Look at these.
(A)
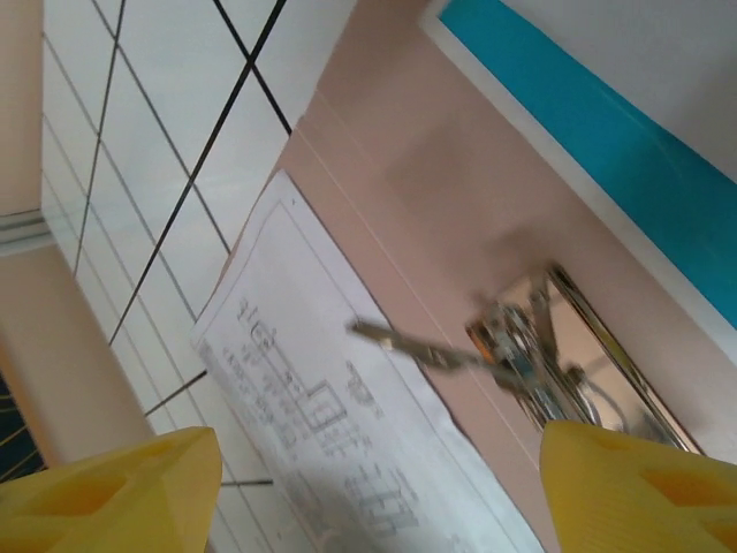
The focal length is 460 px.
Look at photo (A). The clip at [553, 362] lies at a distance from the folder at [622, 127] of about 2.8 inches.
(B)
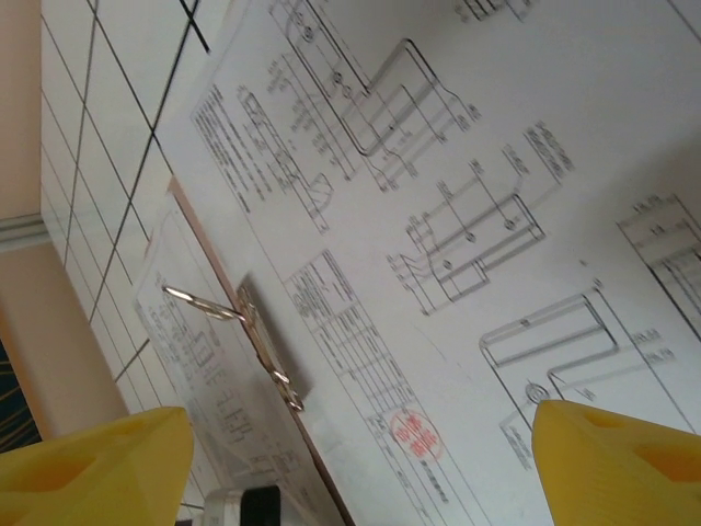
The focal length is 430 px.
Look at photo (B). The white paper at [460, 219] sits 5.7 inches from the camera.
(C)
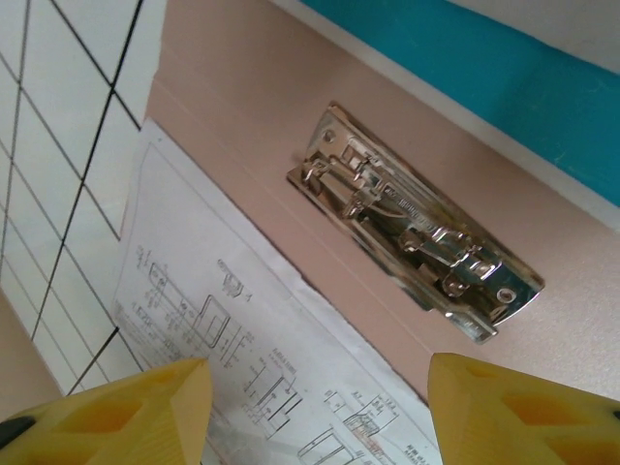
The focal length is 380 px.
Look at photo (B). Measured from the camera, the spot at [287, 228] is 8.5 inches away.
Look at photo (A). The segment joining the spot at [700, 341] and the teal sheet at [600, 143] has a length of 2.2 inches.
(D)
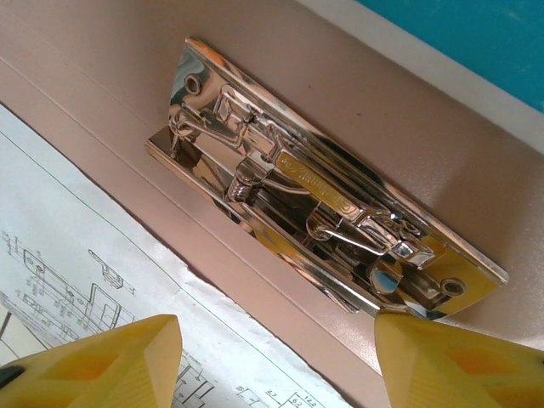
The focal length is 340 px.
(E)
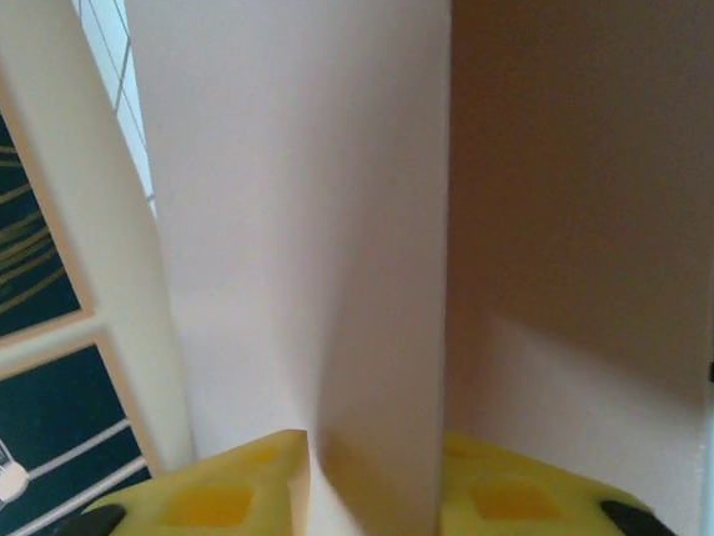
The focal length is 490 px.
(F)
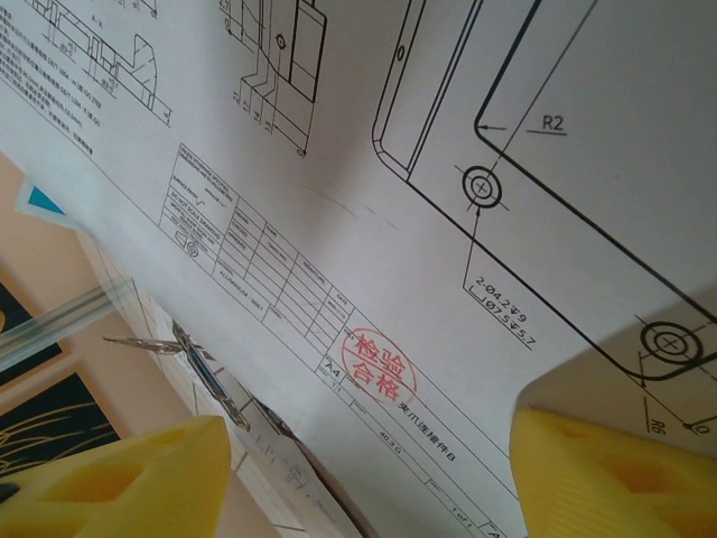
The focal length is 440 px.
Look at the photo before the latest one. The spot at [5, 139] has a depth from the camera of 21.4 inches.
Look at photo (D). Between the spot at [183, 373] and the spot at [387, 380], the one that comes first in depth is the spot at [387, 380].
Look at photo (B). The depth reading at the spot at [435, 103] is 5.4 inches.
